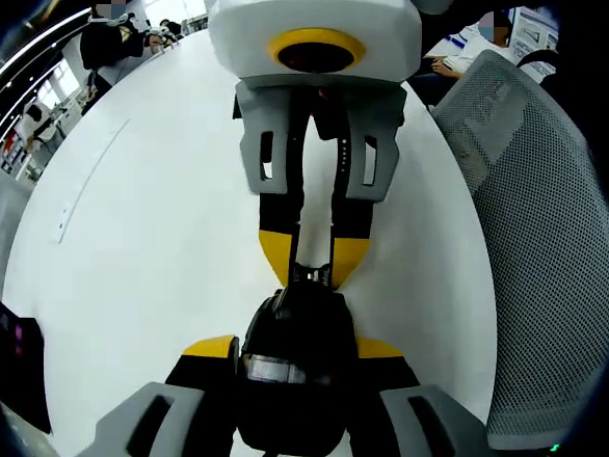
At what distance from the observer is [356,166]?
11.2 cm

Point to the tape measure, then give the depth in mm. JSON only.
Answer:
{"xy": [289, 384], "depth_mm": 62}

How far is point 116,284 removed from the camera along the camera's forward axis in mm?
163

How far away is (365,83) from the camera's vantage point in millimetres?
81

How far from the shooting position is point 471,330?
13.6 cm

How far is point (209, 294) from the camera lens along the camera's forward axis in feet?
0.528

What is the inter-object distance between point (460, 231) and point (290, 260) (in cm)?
16.8

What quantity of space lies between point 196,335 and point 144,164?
0.816 feet

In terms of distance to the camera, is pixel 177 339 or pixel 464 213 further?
pixel 464 213

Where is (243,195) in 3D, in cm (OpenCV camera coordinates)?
(-5.8, -3.2, 20.4)

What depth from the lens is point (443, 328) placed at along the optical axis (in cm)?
14.1

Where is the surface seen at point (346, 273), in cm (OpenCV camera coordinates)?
(2.8, 3.0, 14.3)

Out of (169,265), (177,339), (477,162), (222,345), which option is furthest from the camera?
(477,162)

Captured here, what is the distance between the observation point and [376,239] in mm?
180

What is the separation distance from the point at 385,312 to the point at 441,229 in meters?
0.097

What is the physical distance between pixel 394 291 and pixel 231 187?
178mm

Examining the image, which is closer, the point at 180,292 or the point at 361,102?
the point at 361,102

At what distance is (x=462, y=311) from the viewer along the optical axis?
14.5 cm
